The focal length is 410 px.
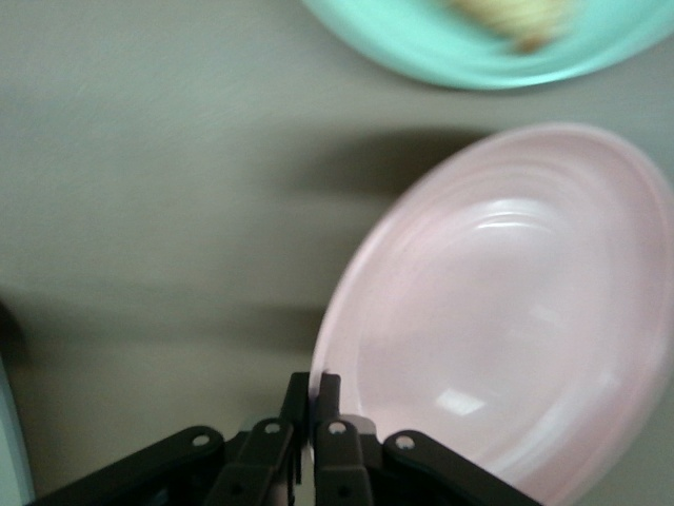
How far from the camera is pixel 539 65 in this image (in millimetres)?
170

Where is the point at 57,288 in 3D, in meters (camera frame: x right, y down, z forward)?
(-0.149, 0.016, 0.214)

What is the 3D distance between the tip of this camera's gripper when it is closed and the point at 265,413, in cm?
8.6

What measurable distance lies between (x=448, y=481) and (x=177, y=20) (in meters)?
0.201

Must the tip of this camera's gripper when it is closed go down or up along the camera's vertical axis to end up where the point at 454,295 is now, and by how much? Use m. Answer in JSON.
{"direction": "up", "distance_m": 0.046}

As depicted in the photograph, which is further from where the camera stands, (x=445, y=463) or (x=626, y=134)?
(x=626, y=134)

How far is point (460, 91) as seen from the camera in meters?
0.188

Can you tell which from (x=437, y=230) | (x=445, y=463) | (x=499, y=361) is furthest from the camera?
(x=499, y=361)

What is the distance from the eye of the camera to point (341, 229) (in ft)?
0.677

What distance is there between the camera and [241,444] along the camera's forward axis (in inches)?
4.56

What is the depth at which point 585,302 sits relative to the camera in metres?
0.186

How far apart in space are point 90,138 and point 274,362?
0.477ft

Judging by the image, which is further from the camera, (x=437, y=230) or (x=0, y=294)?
(x=0, y=294)

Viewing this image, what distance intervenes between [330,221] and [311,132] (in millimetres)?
44

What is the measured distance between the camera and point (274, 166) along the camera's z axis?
0.197 meters

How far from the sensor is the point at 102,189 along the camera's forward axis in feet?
0.652

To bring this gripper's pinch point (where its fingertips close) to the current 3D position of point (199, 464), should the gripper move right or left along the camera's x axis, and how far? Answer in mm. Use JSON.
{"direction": "left", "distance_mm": 26}

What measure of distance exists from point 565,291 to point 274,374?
15.5 centimetres

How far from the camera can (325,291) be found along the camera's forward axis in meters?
0.216

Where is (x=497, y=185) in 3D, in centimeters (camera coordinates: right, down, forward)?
(6.0, -2.8, 15.6)

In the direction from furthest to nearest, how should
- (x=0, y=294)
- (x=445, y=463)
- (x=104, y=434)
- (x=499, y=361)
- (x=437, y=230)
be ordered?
1. (x=104, y=434)
2. (x=0, y=294)
3. (x=499, y=361)
4. (x=437, y=230)
5. (x=445, y=463)

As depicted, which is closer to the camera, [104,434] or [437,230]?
[437,230]

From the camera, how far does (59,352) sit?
225 millimetres

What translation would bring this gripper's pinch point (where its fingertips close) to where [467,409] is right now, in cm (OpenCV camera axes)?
(7.0, 1.0, 2.8)

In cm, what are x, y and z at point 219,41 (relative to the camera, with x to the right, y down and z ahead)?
(-5.4, -9.6, 18.0)

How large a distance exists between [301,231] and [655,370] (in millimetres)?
182

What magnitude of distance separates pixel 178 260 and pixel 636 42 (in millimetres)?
232
